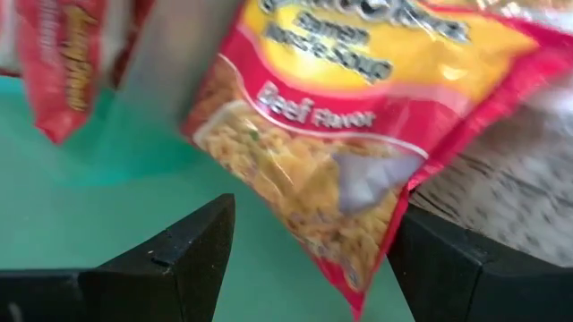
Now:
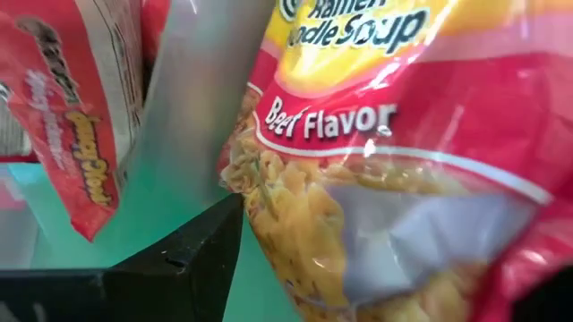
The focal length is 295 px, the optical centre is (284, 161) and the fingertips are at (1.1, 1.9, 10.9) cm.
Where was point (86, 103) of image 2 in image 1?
[89, 1]
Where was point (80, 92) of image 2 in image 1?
out of view
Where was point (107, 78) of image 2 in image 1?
out of view
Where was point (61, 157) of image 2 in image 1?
[49, 51]
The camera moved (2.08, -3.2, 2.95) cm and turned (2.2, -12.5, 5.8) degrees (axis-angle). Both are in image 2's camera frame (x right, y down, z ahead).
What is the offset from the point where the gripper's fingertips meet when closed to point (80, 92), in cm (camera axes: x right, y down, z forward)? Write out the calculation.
Same point in image 1: out of view, so can't triangulate
Estimated depth ~ 10.4 cm
Right of the camera = (x - centre x) * depth / focal length = (80 - 284) * 10.4 / 295 = -7.2 cm
Down from the camera = (y - centre y) * depth / focal length = (92 - 161) * 10.4 / 295 = -2.4 cm
Offset = (right, down, depth) - fingertips = (-7.2, -2.4, 10.4) - (1.1, 1.9, 10.9) = (-8.3, -4.3, -0.5) cm
Would the fingertips close on that exact spot? no
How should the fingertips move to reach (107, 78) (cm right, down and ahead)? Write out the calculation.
Same point in image 1: out of view, so can't triangulate
Estimated depth ~ 10.5 cm
Right of the camera = (x - centre x) * depth / focal length = (107 - 284) * 10.5 / 295 = -6.3 cm
Down from the camera = (y - centre y) * depth / focal length = (78 - 161) * 10.5 / 295 = -3.0 cm
Offset = (right, down, depth) - fingertips = (-6.3, -3.0, 10.5) - (1.1, 1.9, 10.9) = (-7.4, -4.9, -0.4) cm
Would the fingertips close on that exact spot? no
